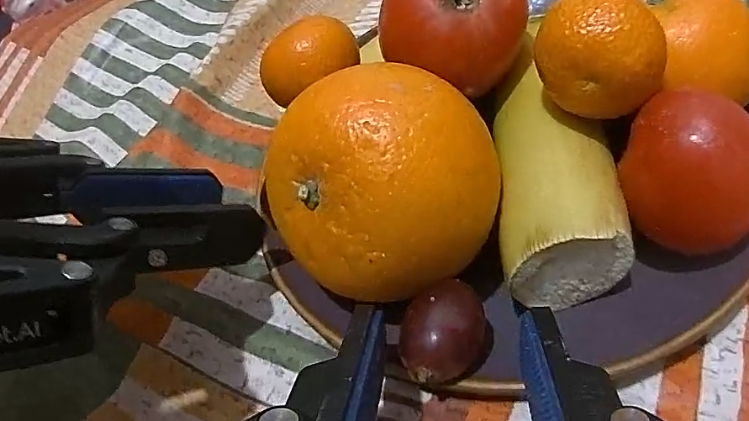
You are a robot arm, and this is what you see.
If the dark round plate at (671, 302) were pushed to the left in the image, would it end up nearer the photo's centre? yes
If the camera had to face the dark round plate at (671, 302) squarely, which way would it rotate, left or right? right
